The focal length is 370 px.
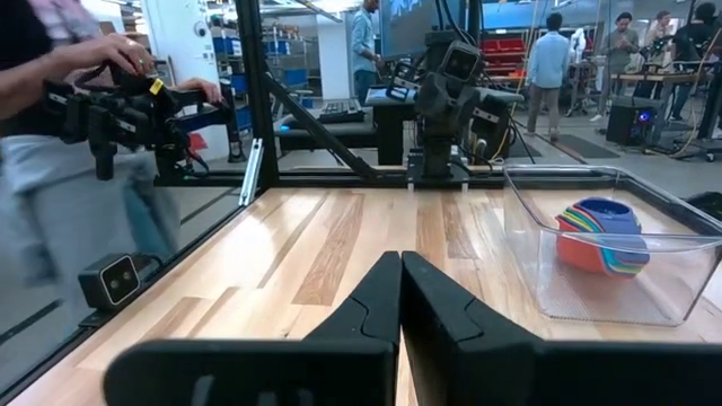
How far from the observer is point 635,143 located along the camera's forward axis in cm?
383.0

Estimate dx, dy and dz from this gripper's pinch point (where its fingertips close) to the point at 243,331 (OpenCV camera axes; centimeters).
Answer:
(-13.3, 10.8, 25.7)

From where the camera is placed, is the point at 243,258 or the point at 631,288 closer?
the point at 631,288

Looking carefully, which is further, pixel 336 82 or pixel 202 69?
pixel 336 82

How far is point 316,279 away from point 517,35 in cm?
462.9

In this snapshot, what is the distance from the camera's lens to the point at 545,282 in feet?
1.195

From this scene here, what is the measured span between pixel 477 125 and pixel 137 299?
53.3 cm

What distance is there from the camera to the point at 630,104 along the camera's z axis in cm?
378.1

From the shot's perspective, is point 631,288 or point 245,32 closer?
point 631,288

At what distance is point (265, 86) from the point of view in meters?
0.743

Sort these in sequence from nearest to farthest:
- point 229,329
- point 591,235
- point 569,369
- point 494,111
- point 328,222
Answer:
1. point 569,369
2. point 591,235
3. point 229,329
4. point 494,111
5. point 328,222

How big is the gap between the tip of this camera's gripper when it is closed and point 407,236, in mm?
454

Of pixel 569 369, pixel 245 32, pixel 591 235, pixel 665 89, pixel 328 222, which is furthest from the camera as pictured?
pixel 665 89

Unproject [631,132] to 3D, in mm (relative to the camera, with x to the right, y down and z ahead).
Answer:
(2785, -755, 3817)

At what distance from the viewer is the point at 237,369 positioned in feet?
0.113

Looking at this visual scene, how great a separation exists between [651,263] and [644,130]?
171.99 inches

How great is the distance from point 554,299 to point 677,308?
104mm

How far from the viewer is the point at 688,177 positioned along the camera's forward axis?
286.6 centimetres

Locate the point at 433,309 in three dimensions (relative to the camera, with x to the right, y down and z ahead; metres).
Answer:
(0.013, 0.020, 0.071)

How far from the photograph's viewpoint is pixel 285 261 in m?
0.501

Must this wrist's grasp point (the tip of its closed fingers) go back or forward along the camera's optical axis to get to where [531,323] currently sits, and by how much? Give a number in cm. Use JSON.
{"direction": "forward", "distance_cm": 25.1}

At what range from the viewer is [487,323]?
65mm

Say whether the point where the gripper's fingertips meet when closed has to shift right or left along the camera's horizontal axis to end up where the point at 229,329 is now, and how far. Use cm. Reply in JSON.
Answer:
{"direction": "left", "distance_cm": 14.8}

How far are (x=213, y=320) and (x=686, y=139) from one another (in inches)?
185.81

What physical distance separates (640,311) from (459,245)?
223mm

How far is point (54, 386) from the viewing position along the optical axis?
30.7 cm

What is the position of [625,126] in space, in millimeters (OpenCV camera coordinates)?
(2750, -821, 3852)
